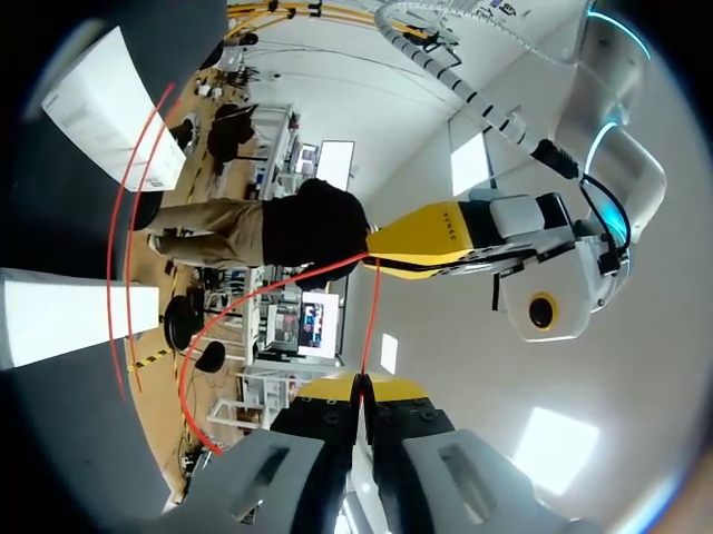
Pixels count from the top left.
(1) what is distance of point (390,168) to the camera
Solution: I'd say 414.5 cm.
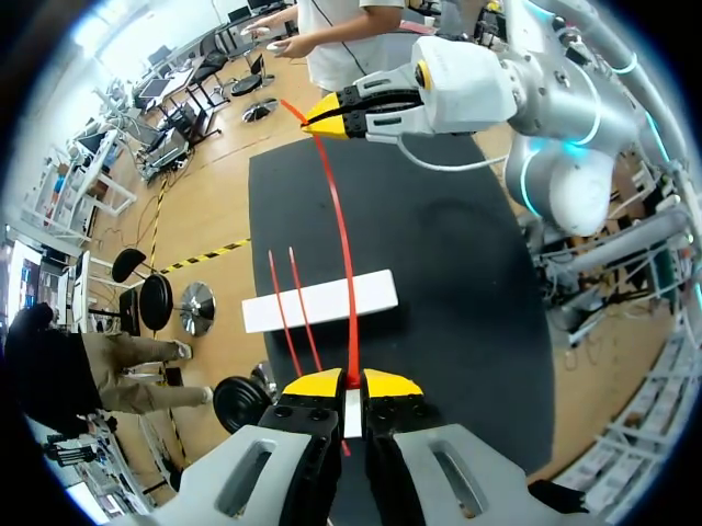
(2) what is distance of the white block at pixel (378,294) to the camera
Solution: I'd say 38.4 cm.
